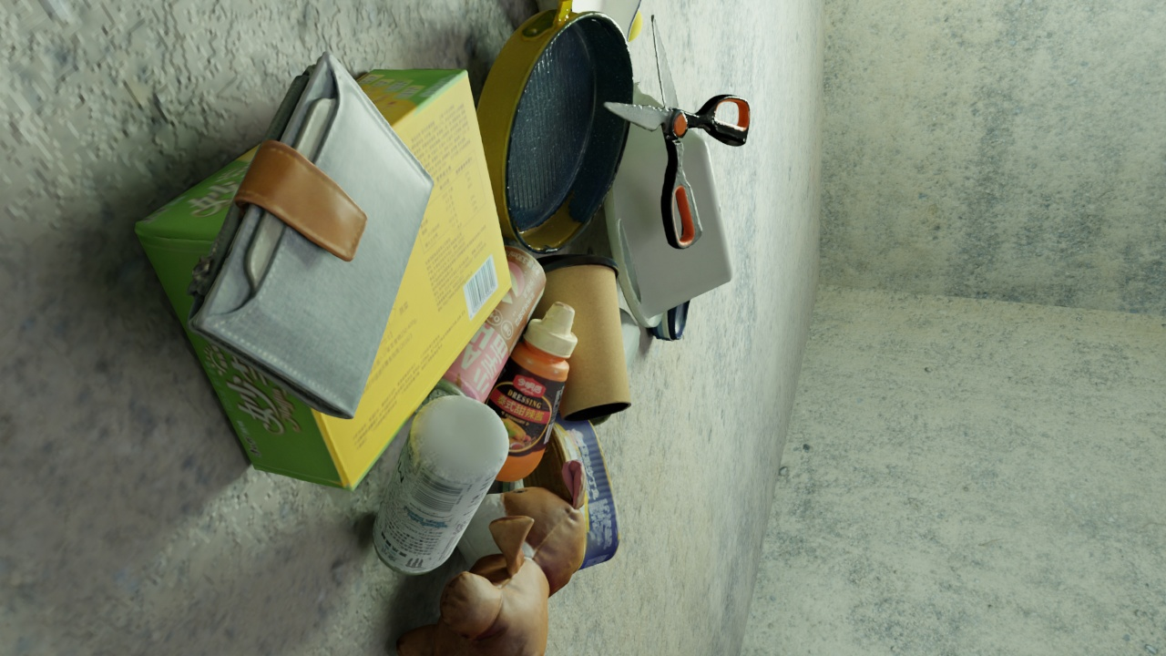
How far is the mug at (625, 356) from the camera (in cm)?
81.7
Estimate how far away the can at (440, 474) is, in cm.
52.9
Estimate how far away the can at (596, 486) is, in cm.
77.1
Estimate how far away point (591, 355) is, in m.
0.676
